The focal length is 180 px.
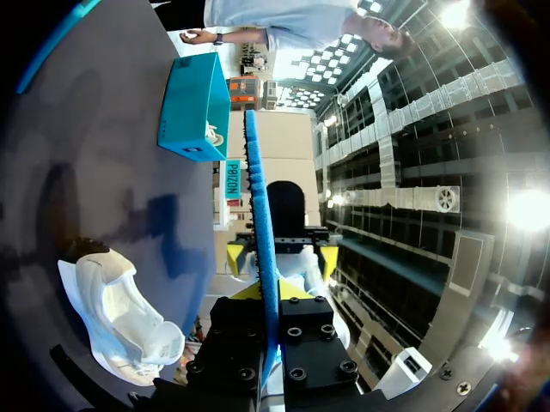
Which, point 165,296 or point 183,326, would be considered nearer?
point 165,296

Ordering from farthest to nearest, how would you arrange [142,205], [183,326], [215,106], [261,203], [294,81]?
[294,81] > [215,106] > [183,326] > [142,205] > [261,203]

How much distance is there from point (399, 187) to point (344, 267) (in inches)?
149.97

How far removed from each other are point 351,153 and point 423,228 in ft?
12.29

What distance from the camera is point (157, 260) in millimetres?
398

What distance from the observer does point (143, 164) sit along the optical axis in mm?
334

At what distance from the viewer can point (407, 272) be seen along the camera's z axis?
3534mm

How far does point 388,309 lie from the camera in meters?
4.11

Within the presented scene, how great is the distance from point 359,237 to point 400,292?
270.6 cm

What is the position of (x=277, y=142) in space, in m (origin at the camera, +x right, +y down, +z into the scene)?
(0.054, -0.996, 2.521)

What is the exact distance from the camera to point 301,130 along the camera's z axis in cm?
257.9

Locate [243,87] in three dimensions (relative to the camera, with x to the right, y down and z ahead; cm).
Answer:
(-67.3, -278.2, 338.1)

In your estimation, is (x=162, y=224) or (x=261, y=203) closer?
(x=261, y=203)

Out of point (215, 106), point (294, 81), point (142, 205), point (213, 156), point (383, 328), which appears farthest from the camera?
point (294, 81)

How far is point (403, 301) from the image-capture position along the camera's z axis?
3.63 meters

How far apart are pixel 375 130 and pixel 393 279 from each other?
455.4cm

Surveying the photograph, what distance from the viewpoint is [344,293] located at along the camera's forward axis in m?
6.22

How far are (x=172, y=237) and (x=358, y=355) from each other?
25.026 feet

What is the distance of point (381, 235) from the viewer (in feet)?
16.80

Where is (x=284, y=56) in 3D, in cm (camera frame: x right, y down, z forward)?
(37.2, -544.3, 469.0)

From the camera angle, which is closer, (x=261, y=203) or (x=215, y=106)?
(x=261, y=203)

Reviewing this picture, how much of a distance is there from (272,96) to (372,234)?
5181 millimetres

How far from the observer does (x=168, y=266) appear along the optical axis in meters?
0.45
